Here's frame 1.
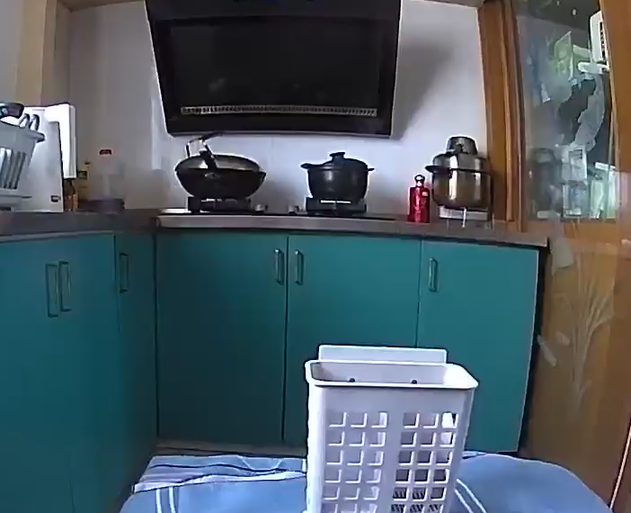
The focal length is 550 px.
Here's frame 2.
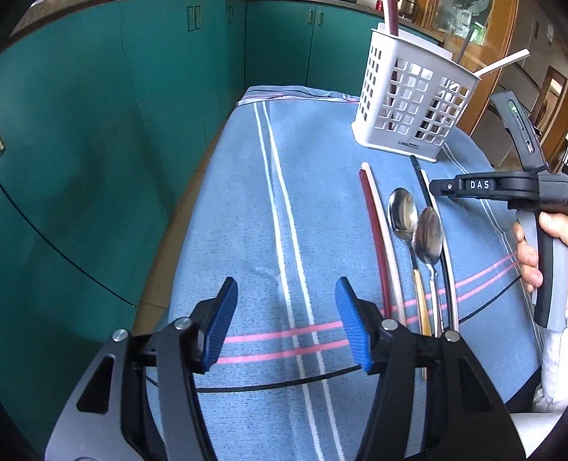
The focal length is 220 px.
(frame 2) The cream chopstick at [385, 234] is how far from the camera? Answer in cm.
19
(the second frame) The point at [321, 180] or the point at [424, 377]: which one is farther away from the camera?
point at [321, 180]
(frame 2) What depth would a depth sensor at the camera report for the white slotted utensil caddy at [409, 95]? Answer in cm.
20
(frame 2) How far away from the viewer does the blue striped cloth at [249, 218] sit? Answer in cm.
19
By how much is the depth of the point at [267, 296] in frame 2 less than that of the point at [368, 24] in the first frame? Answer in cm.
177
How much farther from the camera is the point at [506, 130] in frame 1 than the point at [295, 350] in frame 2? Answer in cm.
202
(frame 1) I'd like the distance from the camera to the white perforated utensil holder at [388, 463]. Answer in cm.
45
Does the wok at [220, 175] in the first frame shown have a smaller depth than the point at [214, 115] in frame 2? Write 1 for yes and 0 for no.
0
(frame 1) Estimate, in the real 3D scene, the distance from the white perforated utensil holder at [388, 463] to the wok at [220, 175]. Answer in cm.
154
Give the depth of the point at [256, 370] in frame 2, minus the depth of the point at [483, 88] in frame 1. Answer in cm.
-217
